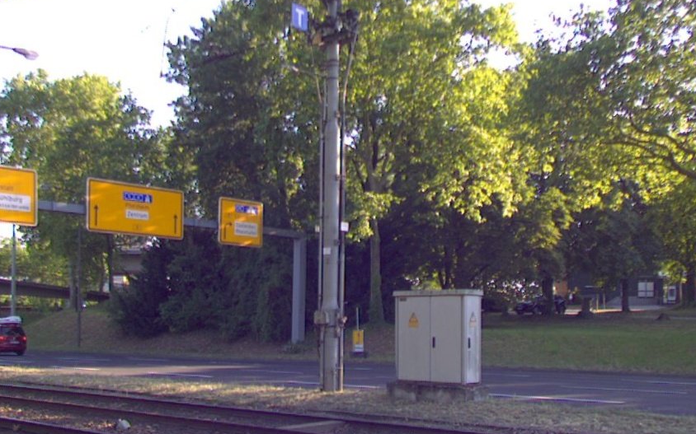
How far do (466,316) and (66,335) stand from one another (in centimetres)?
4956

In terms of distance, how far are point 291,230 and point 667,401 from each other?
32.1 meters

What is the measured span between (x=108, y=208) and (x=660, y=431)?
85.3ft

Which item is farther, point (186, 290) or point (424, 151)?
point (186, 290)

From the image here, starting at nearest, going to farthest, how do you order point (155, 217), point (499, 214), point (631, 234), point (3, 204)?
point (3, 204) < point (155, 217) < point (499, 214) < point (631, 234)

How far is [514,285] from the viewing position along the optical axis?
41838 millimetres

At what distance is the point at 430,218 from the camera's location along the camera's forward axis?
41092 mm

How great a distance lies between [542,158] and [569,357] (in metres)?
7.47

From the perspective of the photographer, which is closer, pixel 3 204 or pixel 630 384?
pixel 630 384

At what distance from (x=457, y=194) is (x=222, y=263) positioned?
1455cm

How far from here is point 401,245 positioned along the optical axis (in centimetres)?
4392

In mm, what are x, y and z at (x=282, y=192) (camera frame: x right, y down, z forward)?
(-4052, -1412, 51053)

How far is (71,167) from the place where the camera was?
54.1 meters

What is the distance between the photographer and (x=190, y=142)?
4936cm

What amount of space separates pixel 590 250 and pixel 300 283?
23.4 m

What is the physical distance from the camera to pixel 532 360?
31574 mm

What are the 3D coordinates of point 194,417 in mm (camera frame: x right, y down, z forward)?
(-2595, 3281, 13552)

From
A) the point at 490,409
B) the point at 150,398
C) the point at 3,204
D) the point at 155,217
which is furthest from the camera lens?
the point at 155,217

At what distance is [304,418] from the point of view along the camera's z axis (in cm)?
1230

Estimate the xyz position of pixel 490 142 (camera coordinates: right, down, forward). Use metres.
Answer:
(5.91, -2.93, 35.14)

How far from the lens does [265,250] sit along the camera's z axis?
147 ft

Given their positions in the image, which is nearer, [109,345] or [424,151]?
[424,151]

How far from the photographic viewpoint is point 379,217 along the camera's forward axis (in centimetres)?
4155
